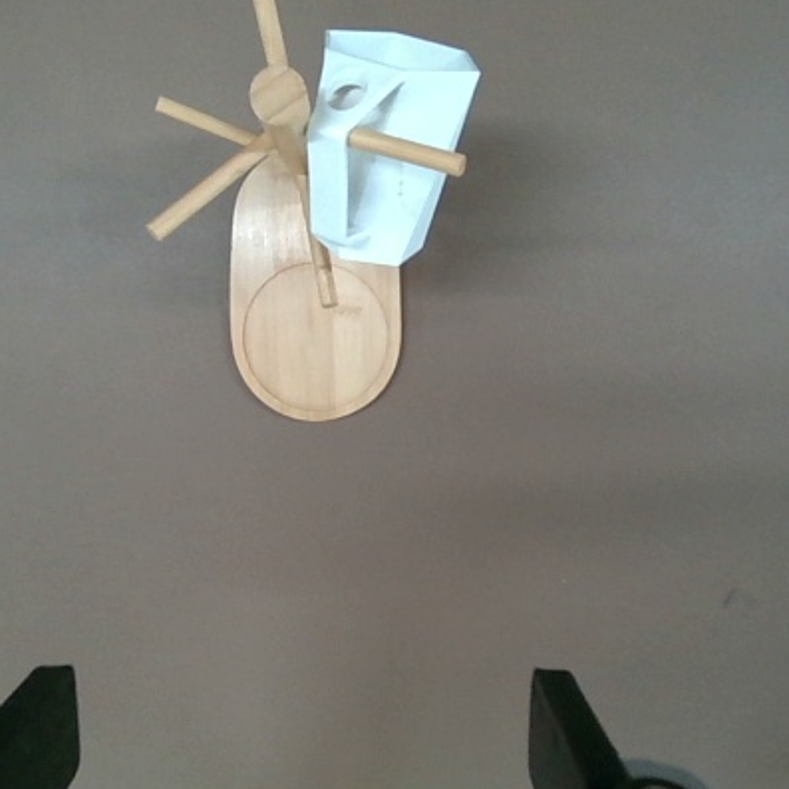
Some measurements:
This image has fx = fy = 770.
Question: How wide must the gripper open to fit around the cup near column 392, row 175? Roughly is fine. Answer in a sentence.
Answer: The cup near column 392, row 175 measures 7 centimeters across.

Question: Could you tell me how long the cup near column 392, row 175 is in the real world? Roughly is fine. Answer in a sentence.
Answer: Measured end to end, the cup near column 392, row 175 is approximately 11 centimeters.

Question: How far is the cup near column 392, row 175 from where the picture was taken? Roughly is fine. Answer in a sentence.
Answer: The cup near column 392, row 175 appears at a camera distance of 38 centimeters.

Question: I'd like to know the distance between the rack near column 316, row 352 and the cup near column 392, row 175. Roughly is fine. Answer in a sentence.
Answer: distance from the rack near column 316, row 352 to the cup near column 392, row 175 is roughly 26 centimeters

